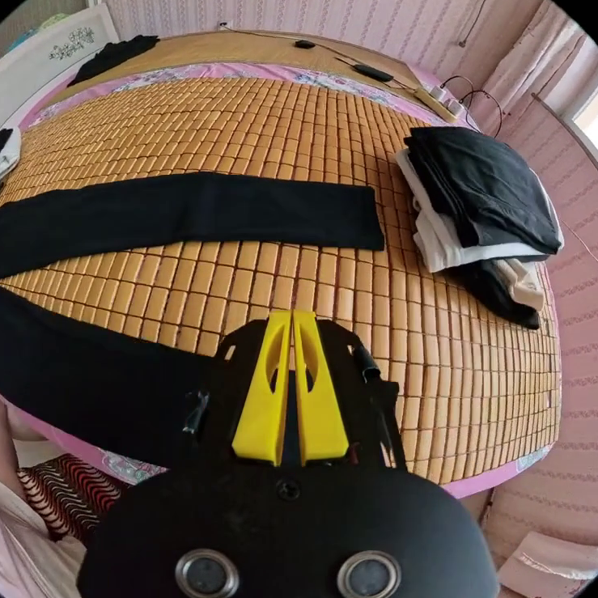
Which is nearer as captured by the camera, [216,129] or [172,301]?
[172,301]

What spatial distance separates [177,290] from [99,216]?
0.675 ft

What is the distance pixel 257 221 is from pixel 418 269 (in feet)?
0.780

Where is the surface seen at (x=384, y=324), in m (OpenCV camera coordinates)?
(0.107, 0.030, 0.272)

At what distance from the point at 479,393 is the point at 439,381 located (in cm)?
9.2

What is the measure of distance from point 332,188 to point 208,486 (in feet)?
1.208

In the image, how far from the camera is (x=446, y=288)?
0.308 metres

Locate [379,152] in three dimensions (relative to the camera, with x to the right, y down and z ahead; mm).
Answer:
(162, -296, 393)

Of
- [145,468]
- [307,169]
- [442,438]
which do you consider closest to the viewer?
[145,468]

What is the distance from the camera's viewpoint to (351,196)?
0.329 m

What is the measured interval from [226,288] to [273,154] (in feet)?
0.833

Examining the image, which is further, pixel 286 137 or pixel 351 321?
pixel 286 137

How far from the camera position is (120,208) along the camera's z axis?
10.66 inches

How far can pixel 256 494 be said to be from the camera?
4.0cm

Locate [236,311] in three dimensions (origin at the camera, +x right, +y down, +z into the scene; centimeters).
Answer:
(-7.0, 1.4, 25.1)

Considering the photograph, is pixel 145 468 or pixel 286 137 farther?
pixel 286 137

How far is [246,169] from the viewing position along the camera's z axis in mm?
332

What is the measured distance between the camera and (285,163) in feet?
1.131

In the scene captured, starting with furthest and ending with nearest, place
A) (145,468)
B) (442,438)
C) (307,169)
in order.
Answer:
1. (307,169)
2. (442,438)
3. (145,468)

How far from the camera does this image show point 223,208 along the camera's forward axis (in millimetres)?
287

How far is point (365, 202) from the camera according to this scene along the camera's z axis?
329 millimetres

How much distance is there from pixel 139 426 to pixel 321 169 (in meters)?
0.446

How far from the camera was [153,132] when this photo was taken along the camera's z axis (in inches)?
13.58
